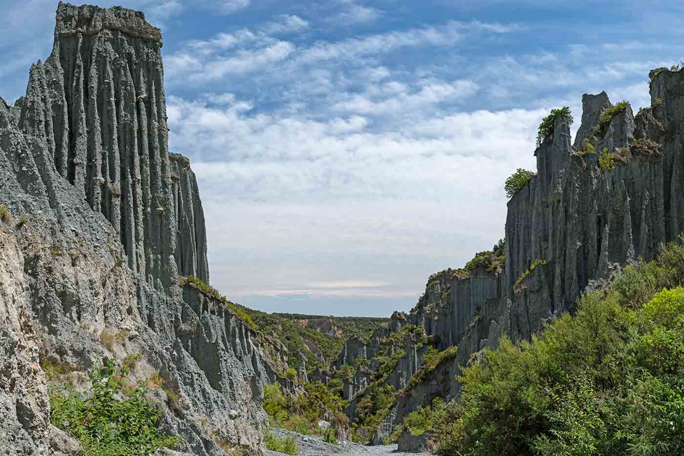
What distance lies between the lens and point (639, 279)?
34125mm

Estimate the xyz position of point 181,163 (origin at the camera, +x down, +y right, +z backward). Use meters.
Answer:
(-5.31, -13.28, -57.09)

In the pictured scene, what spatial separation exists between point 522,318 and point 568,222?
755cm

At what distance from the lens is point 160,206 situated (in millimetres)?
33688

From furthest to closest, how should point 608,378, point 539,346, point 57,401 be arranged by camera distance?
point 539,346, point 608,378, point 57,401

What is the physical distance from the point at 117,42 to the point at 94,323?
17653 millimetres

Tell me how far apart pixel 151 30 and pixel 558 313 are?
2925 centimetres

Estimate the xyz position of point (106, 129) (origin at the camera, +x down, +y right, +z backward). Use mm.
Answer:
(-4610, -11011, -32125)

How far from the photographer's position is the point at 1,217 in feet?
55.9

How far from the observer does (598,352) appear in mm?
29562

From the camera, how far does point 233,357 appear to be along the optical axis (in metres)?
46.2

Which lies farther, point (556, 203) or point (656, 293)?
point (556, 203)

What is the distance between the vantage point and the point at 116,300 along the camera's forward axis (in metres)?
24.6

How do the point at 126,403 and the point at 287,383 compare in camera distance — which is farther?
the point at 287,383

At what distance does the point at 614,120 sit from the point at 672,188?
24.8 feet

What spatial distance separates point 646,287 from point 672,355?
11.4m

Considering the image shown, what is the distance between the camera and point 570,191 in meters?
46.1

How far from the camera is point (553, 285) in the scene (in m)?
46.4

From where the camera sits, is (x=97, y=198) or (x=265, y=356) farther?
(x=265, y=356)

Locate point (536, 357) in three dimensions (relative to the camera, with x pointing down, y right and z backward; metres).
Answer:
(6.00, 9.01, -31.89)

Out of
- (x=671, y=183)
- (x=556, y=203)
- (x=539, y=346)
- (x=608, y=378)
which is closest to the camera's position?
(x=608, y=378)

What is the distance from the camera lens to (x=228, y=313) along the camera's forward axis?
185 ft

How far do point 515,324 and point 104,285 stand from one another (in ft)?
107
